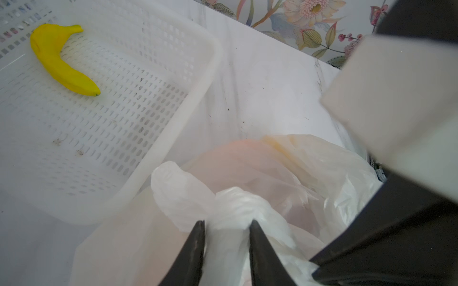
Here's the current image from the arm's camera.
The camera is 27.4 cm above the work surface.
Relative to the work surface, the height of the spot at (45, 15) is 3.1 cm.
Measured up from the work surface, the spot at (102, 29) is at 2.4 cm.
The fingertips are 17.0 cm off the work surface.
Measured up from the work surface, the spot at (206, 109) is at 0.0 cm.
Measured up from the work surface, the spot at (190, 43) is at 8.2 cm.
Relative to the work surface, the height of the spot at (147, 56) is 2.2 cm.
